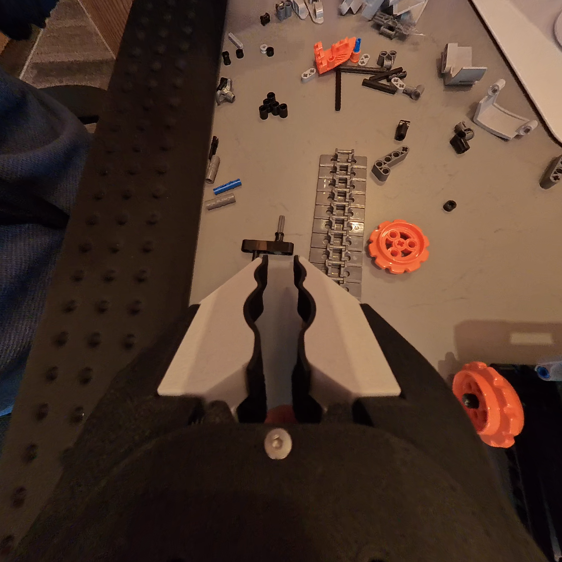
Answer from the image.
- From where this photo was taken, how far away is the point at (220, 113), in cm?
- Roughly 22.1 centimetres from the viewpoint.
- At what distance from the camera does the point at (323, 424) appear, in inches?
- Somewhere near 2.1 inches.
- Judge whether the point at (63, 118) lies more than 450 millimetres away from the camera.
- nope
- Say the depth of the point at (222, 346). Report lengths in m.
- The depth is 0.076 metres.
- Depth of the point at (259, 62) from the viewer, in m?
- About 0.235 metres from the camera.
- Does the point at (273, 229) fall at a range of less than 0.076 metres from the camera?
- nope
